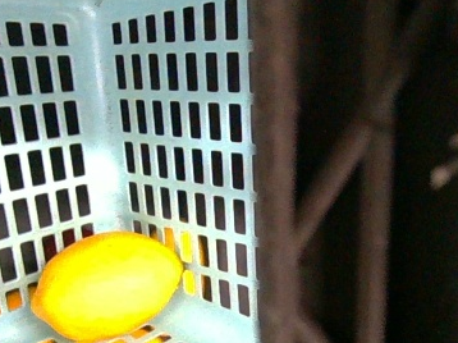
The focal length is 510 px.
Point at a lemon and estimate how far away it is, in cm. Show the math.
Location: (113, 280)
Edges: (49, 323), (164, 246)
Size in the image = sqrt((164 - 49)^2 + (323 - 246)^2) = 138 px
Real size: about 7.9 cm
Depth = focal length * real size / size in the image = 510 * 7.9 / 138 = 29.2 cm
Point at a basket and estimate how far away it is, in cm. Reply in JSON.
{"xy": [64, 50], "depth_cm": 30.2}
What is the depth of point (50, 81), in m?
0.299
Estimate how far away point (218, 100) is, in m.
0.271
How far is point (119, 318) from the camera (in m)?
0.304
